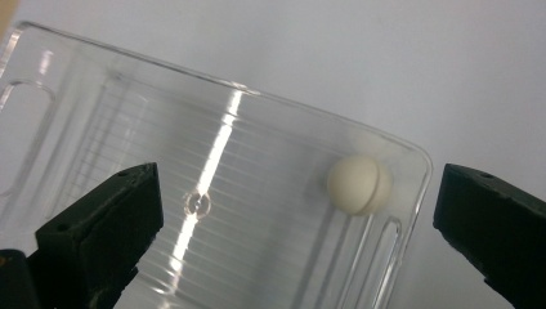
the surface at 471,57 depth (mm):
214
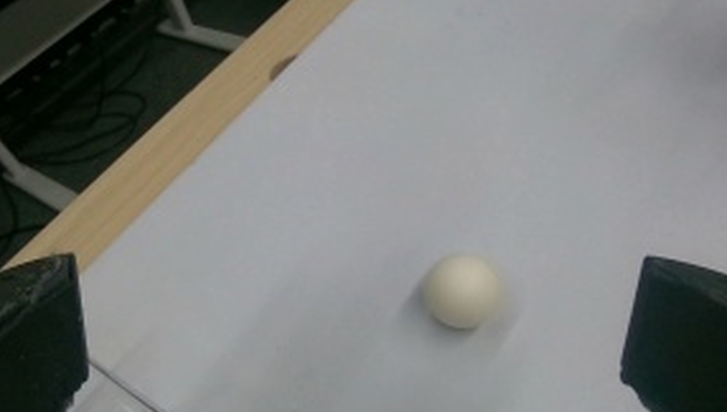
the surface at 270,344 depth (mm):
324
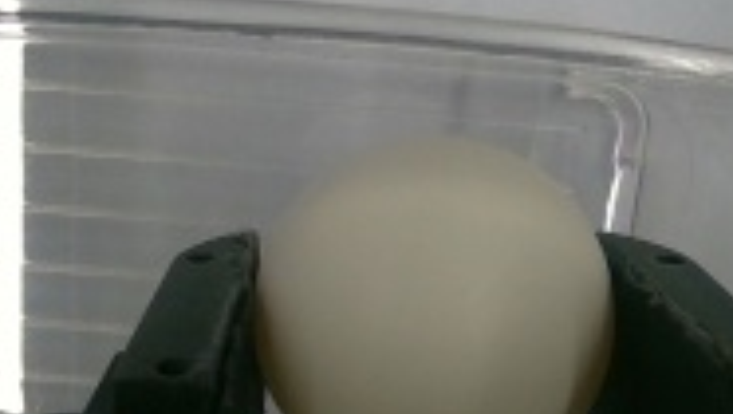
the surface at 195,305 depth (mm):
84
